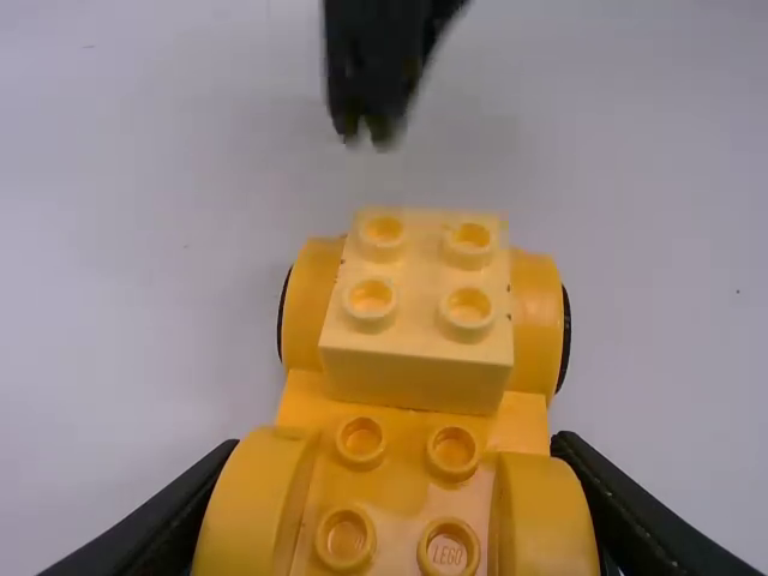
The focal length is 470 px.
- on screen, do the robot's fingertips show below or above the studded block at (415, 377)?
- below
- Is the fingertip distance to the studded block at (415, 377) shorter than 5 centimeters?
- yes
